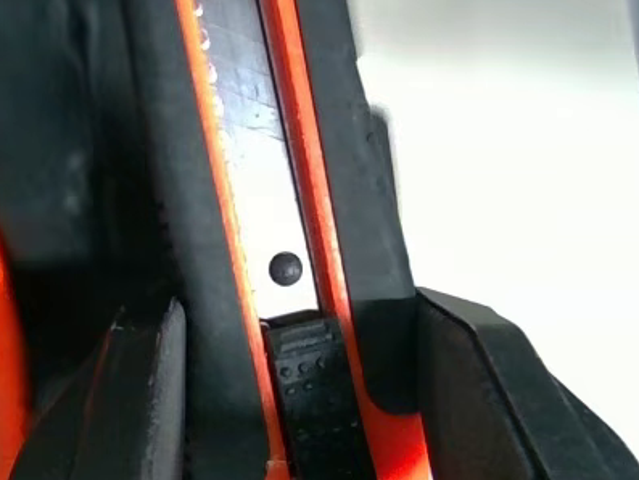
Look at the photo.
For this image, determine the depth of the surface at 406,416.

around 9.8 cm

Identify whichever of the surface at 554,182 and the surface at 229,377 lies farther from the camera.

the surface at 554,182

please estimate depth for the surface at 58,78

around 11.1 cm

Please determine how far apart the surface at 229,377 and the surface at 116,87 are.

around 5.7 cm

